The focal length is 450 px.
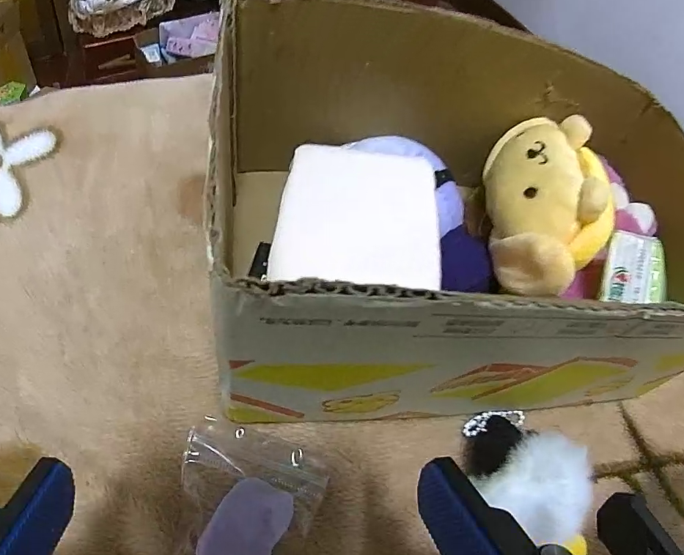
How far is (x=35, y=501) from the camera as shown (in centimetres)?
7.0

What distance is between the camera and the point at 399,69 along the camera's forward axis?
20.0 cm

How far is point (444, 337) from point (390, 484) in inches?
3.71

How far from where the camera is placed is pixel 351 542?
159 mm

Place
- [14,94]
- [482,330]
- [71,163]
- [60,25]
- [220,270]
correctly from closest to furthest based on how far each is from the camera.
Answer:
[220,270] < [482,330] < [71,163] < [14,94] < [60,25]

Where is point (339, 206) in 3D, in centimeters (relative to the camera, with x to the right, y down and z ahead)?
(-0.1, -2.2, 14.2)

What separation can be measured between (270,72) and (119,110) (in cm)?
12.7

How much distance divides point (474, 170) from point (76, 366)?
240 millimetres

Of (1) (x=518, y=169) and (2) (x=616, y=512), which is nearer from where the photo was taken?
(2) (x=616, y=512)

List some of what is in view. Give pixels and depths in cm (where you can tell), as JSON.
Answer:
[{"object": "yellow plush", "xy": [539, 204], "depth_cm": 18.2}, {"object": "cardboard box", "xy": [473, 365], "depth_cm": 13.5}, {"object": "clear bag", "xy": [246, 534]}]

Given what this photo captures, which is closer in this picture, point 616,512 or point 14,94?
point 616,512

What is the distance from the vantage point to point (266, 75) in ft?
0.64

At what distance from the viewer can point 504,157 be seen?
0.21 meters

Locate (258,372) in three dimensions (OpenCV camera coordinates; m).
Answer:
(-0.023, 0.026, 0.123)

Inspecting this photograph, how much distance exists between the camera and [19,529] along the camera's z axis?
0.199 feet

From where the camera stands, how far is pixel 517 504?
0.14 metres

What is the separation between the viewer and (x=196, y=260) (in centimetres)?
21.0

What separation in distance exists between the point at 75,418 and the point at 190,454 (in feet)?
0.17
